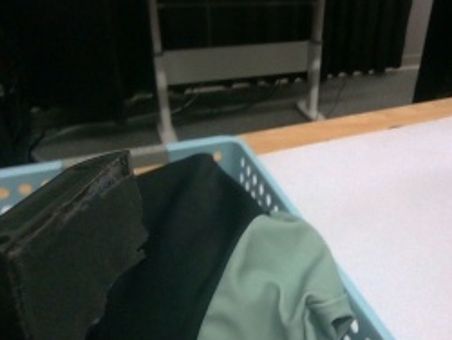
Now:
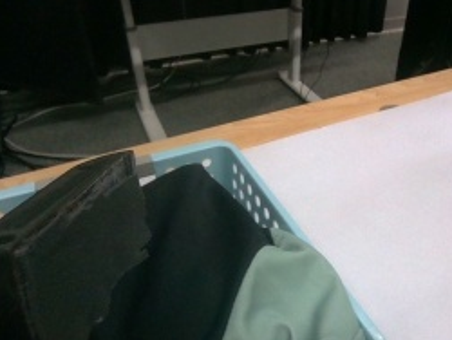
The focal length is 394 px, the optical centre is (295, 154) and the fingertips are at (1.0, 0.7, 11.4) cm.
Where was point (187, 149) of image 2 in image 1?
[199, 142]
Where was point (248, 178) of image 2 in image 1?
[254, 169]
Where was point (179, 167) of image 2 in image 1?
[191, 155]
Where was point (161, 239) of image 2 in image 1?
[168, 211]
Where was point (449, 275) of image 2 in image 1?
[446, 275]
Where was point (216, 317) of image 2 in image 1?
[212, 271]
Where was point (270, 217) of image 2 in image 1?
[271, 203]
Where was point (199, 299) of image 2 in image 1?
[198, 256]
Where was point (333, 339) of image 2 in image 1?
[317, 293]
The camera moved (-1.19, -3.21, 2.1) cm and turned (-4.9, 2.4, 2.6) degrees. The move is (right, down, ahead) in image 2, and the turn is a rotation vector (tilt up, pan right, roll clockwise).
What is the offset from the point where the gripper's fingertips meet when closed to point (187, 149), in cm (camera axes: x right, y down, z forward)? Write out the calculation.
Match in image 1: (199, 142)
Lens distortion: small
Corrected for the turn = (199, 142) rotated by (4.9, -2.4, -2.6) degrees = (179, 113)
Parallax in y = 113 - 149 = -36 px
Pixels from centre = 113 - 154 = -41 px
Depth = (focal length * move down - pixels from centre * move ahead) / parallax = (394 * (-3.21) - (-41) * 2.1) / (-36) = (-1264.74 - (-86.1)) / (-36) = -1178.64 / (-36) = 32.7 cm
Right of the camera = (x - centre x) * depth / focal length = (187 - 295) * 32.7 / 394 = -9.0 cm
Down from the camera = (y - centre y) * depth / focal length = (149 - 154) * 32.7 / 394 = -0.4 cm
From the fingertips = (right, down, depth) - fingertips = (-9.0, -0.4, 32.7) - (1.0, 0.7, 11.4) = (-10.0, -1.1, 21.3) cm
Between the fingers? no
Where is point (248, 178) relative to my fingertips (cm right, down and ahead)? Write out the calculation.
Match in image 1: (254, 169)
Lens distortion: small
Corrected for the turn = (254, 169) rotated by (4.9, -2.4, -2.6) degrees = (237, 138)
Parallax in y = 138 - 178 = -40 px
Pixels from centre = 138 - 154 = -16 px
Depth = (focal length * move down - pixels from centre * move ahead) / parallax = (394 * (-3.21) - (-16) * 2.1) / (-40) = (-1264.74 - (-33.6)) / (-40) = -1231.14 / (-40) = 30.8 cm
Right of the camera = (x - centre x) * depth / focal length = (248 - 295) * 30.8 / 394 = -3.7 cm
Down from the camera = (y - centre y) * depth / focal length = (178 - 154) * 30.8 / 394 = 1.9 cm
From the fingertips = (right, down, depth) - fingertips = (-3.7, 1.9, 30.8) - (1.0, 0.7, 11.4) = (-4.7, 1.2, 19.4) cm
Between the fingers? no
